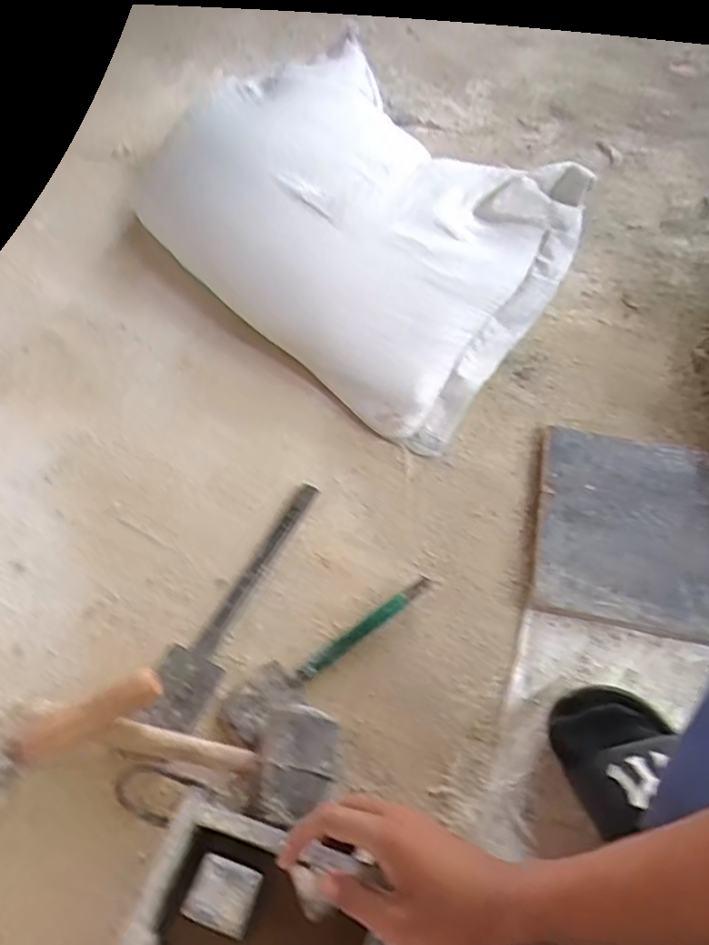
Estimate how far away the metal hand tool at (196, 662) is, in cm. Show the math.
Edge pixels: (303, 484), (175, 732)
True size parallel to the image plane ≈ 29.6 cm
Size in the image = √((303 − 175)² + (732 − 484)²) = 279 px
Focal length ≈ 660 px
Distance from the camera = focal length × true size / size in the image = 660 × 29.6 / 279 = 70.0 cm
